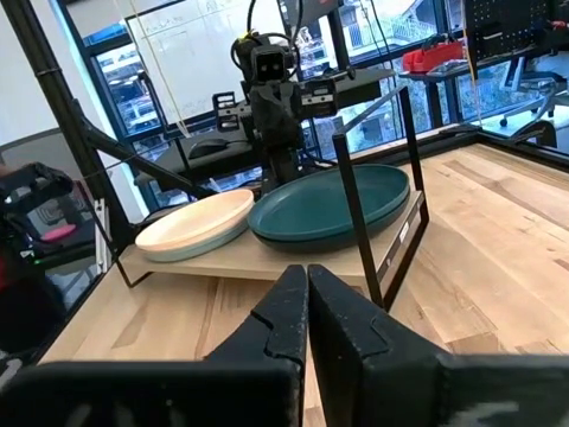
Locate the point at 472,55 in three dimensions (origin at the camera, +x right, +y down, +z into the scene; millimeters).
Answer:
(1014, -857, 2114)

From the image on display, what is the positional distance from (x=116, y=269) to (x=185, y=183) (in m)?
0.21

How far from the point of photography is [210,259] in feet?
1.59

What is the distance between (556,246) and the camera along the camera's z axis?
39.5 cm

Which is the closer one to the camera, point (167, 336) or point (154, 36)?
point (167, 336)

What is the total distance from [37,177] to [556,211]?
0.98 meters

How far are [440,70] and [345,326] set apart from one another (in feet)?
8.46

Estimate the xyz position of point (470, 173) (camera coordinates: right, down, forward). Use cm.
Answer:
(29.4, -6.3, 62.3)

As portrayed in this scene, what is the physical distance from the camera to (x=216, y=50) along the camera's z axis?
3.11 m

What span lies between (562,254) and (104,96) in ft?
12.20

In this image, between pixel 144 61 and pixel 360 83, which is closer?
pixel 360 83

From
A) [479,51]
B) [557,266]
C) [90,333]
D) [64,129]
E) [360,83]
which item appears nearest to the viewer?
[557,266]

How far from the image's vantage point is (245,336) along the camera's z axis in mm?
65

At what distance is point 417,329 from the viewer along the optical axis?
1.122 ft

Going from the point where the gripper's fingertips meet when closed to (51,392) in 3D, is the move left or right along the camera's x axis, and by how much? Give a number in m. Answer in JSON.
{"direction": "left", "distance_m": 0.028}

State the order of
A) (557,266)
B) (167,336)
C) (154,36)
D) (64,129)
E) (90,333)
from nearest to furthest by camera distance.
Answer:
(557,266) → (167,336) → (90,333) → (64,129) → (154,36)

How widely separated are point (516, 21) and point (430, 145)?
182.2 cm

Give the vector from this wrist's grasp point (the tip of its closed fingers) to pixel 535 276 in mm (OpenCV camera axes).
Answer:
(225, 40, 253)

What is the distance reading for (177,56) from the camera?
3.14 meters

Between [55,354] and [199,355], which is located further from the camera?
[55,354]

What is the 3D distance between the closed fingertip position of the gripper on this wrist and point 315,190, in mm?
411

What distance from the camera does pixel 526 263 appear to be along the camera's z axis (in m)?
0.38

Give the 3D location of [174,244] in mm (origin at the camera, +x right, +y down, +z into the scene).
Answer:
(-141, 40, 490)

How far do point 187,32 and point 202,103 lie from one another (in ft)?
1.85

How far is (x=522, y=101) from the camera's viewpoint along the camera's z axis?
9.496 feet

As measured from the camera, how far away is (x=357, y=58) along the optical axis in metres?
3.45

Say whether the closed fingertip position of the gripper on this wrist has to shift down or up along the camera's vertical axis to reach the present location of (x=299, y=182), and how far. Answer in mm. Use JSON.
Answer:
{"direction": "up", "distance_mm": 63}
